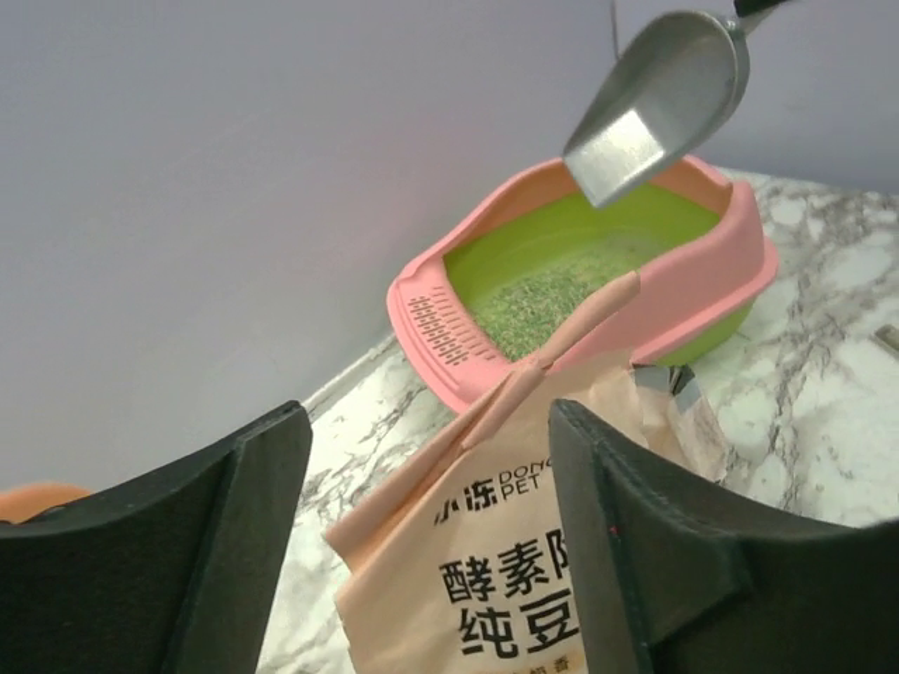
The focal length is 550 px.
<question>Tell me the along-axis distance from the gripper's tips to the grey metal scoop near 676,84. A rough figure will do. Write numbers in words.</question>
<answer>twenty-five centimetres</answer>
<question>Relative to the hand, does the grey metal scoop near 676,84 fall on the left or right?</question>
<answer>right</answer>
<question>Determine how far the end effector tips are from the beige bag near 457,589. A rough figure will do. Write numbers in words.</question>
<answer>fourteen centimetres</answer>
